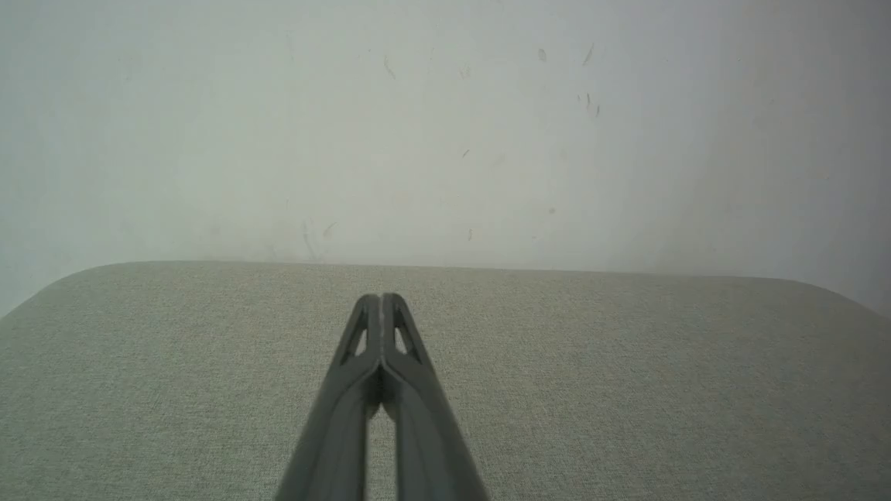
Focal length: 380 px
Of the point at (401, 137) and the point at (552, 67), the point at (401, 137) is lower.
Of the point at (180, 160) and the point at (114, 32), the point at (114, 32) is higher.
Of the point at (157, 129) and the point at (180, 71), the point at (157, 129) is lower.
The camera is two hundred seventeen millimetres above the table.
